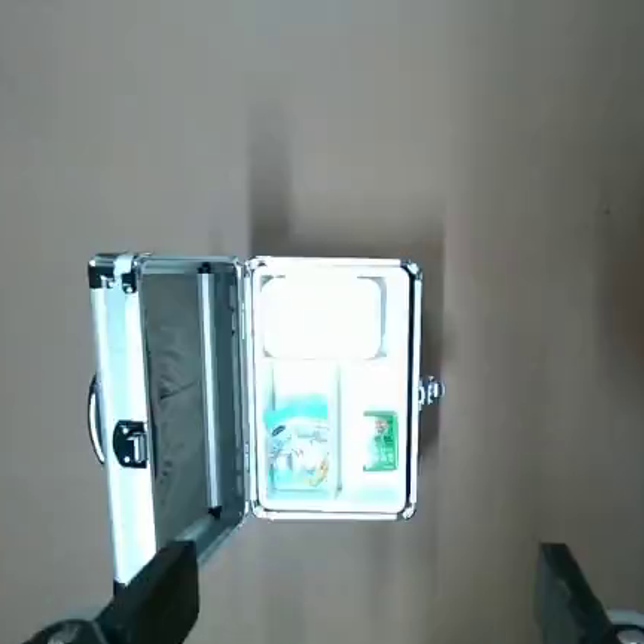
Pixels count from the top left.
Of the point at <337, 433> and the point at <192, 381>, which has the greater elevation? The point at <192, 381> is higher.
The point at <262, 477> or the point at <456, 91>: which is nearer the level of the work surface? The point at <456, 91> is lower.
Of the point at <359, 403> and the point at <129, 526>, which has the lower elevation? The point at <359, 403> is lower.
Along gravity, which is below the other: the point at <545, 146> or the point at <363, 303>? It's the point at <545, 146>.
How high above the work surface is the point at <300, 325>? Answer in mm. Its height is 108 mm.
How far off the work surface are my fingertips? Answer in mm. The drop is 505 mm.
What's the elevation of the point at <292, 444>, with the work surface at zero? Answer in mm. It's 94 mm up.
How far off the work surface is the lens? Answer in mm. It's 651 mm up.
